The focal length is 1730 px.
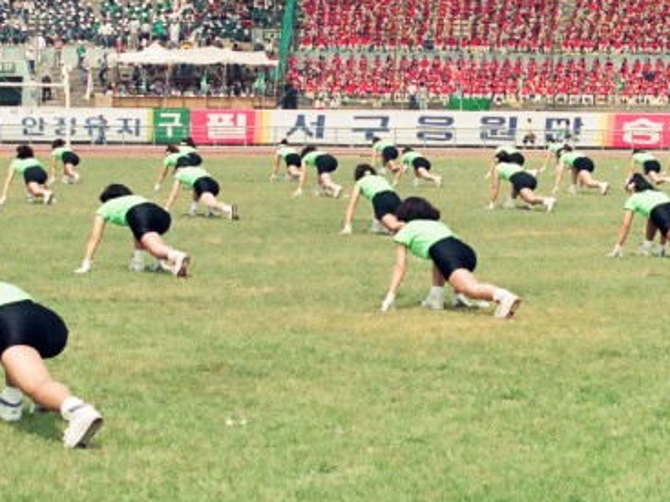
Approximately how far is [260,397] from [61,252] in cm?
1207

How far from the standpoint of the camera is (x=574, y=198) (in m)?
37.9

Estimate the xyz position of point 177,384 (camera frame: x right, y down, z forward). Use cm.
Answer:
(-131, 113, 1498)

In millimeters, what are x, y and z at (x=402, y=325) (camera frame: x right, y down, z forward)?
(712, 787, 18291)

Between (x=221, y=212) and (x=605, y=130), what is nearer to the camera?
(x=221, y=212)

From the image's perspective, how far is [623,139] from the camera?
61.9 metres

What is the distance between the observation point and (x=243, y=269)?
24.1 metres

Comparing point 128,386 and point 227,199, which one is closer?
point 128,386

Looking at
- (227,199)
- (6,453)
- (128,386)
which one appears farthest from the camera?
(227,199)

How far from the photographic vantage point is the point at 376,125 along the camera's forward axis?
6424 centimetres

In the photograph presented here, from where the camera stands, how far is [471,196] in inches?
1513

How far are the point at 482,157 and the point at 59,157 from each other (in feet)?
68.0

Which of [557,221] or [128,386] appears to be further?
[557,221]

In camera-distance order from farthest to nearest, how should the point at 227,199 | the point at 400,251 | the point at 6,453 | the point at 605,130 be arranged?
1. the point at 605,130
2. the point at 227,199
3. the point at 400,251
4. the point at 6,453

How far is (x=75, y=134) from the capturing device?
2560 inches

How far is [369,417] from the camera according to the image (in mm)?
13367

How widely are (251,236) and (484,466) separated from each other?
57.9 feet

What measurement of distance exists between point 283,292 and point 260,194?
17778 mm

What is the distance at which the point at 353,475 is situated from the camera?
1144 centimetres

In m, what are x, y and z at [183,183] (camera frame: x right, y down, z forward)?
(-2.70, -1.22, 31.83)

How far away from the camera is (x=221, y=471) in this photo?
38.3 feet

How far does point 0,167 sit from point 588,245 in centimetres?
2628

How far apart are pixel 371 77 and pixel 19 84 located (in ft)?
49.1
